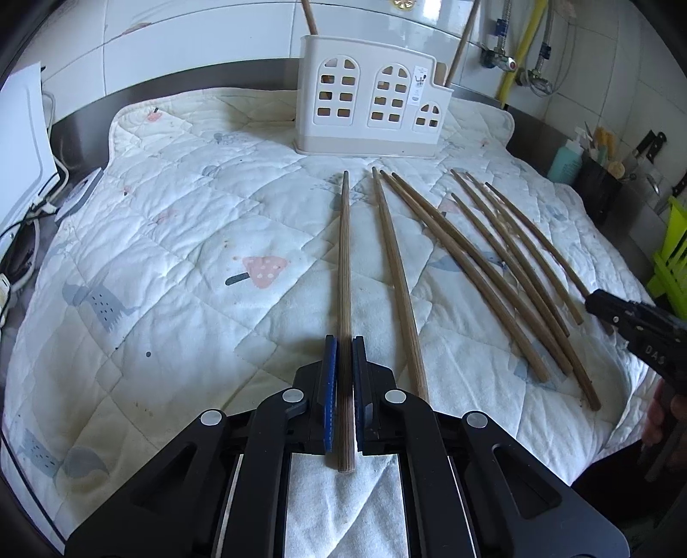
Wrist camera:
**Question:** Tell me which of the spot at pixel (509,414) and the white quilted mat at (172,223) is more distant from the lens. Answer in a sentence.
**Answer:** In this photo, of the spot at pixel (509,414) and the white quilted mat at (172,223), the more distant one is the white quilted mat at (172,223).

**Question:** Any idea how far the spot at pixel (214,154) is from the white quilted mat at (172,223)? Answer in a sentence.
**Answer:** Measured in 3D, the distance from the spot at pixel (214,154) to the white quilted mat at (172,223) is 14.2 centimeters.

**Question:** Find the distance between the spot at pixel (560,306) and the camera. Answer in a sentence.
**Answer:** In camera coordinates, the spot at pixel (560,306) has a depth of 16.6 centimeters.

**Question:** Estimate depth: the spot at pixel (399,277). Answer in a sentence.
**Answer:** Relative to the camera, the spot at pixel (399,277) sits at a depth of 16.0 centimeters.

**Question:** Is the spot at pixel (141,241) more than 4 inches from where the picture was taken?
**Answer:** yes

